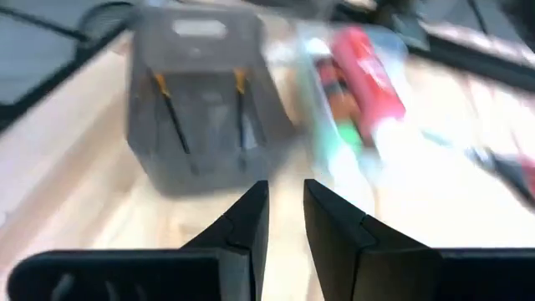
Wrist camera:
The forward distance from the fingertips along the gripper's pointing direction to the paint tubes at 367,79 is 18.5 cm.
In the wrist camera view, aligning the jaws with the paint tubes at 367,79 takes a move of 9.0 cm to the right and 2.7 cm up.
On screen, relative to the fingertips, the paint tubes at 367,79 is higher.
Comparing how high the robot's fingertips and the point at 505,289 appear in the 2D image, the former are higher.
